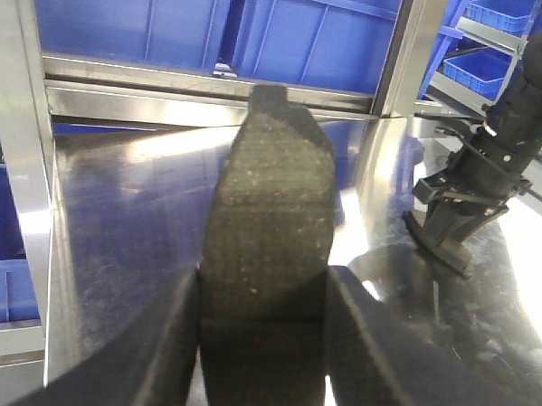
Prompt: How far is point (432, 319) from me, looking through this camera?
Response: 43.3 centimeters

Prompt: Point (310, 179) and point (447, 320): which is further from the camera?
Response: Point (447, 320)

Prompt: what is distance of point (90, 77) to the camera
Response: 63.4 centimeters

